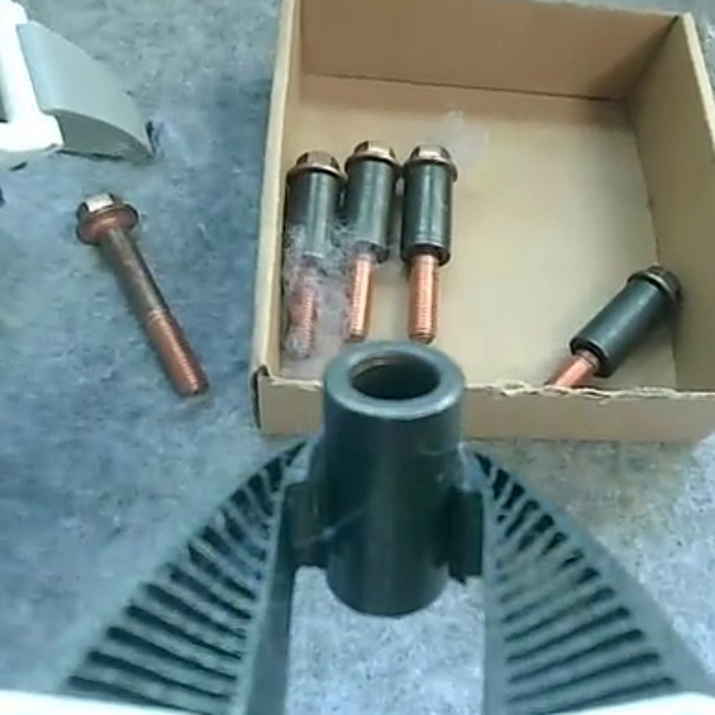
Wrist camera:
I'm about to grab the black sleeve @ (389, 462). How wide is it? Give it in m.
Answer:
0.023
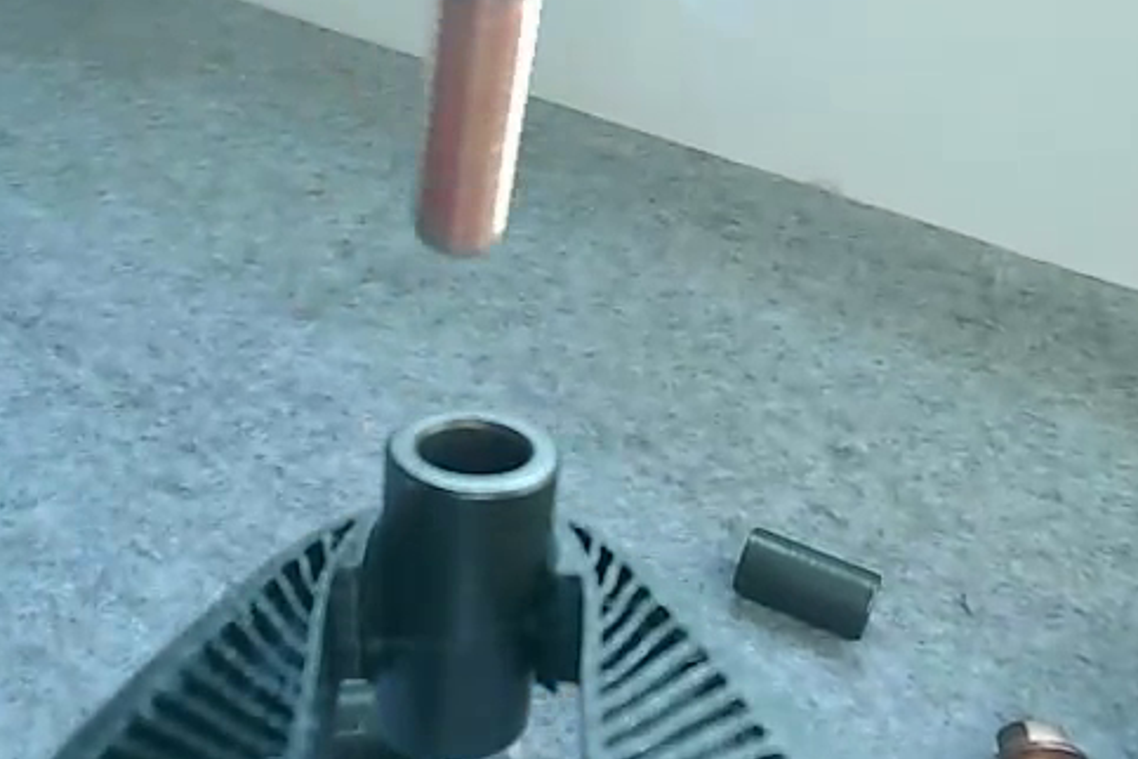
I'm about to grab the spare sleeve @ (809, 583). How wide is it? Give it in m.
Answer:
0.019
